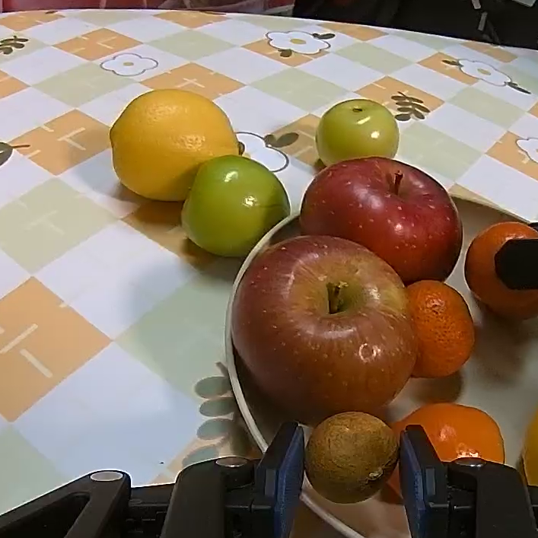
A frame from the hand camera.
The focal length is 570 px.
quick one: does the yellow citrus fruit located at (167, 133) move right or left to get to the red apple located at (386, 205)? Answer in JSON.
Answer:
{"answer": "right"}
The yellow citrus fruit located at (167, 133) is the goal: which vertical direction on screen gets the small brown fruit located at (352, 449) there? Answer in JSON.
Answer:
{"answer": "up"}
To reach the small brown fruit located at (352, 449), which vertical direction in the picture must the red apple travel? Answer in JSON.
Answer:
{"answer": "down"}
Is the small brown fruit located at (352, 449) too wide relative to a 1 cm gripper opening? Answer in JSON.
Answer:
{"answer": true}
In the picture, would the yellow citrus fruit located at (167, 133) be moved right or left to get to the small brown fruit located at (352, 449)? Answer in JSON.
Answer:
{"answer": "right"}
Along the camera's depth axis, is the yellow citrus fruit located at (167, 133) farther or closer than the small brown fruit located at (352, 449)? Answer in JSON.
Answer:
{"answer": "farther"}
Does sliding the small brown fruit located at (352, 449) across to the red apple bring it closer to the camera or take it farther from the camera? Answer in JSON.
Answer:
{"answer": "farther"}
